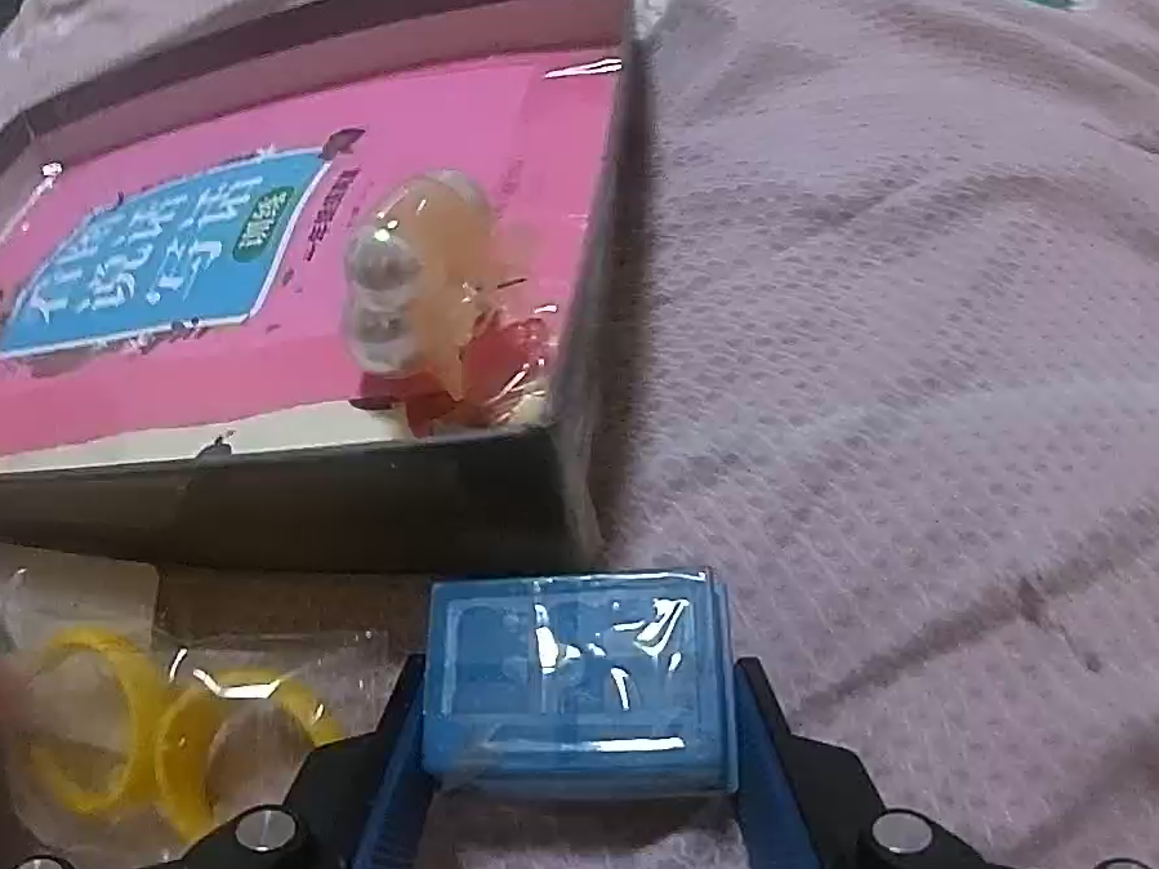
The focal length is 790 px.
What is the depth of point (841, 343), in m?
0.154
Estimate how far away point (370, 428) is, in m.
0.164
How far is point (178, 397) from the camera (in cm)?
18.3
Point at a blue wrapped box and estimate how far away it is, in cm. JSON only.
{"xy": [579, 680], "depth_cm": 10.4}
